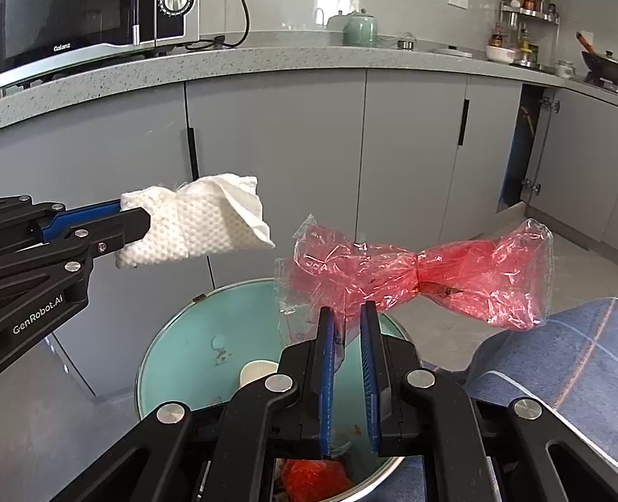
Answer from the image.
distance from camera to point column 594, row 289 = 112 centimetres
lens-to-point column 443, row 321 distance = 107 centimetres
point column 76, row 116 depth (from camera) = 44 centimetres
